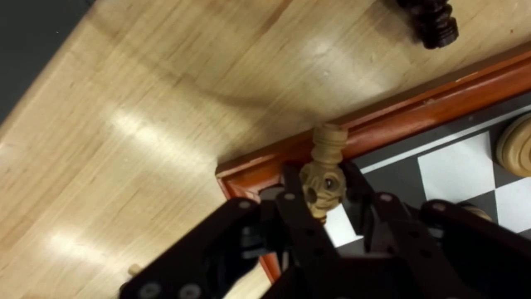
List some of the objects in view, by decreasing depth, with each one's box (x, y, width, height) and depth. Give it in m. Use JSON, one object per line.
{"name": "chessboard with wooden frame", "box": [216, 44, 315, 238], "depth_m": 0.155}
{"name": "dark brown chess piece", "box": [397, 0, 62, 49], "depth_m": 0.144}

